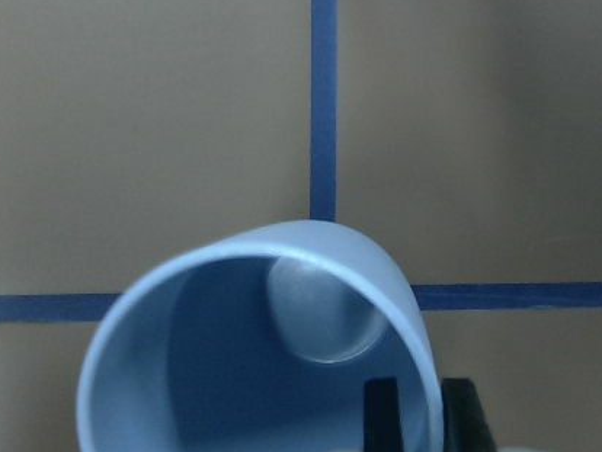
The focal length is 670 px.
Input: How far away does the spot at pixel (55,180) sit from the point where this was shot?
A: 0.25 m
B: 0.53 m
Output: A
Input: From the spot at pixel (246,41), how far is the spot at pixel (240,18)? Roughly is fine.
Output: 0.01 m
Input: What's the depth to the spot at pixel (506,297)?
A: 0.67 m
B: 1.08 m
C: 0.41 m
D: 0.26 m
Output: D
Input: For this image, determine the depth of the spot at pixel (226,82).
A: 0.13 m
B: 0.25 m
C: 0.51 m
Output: B
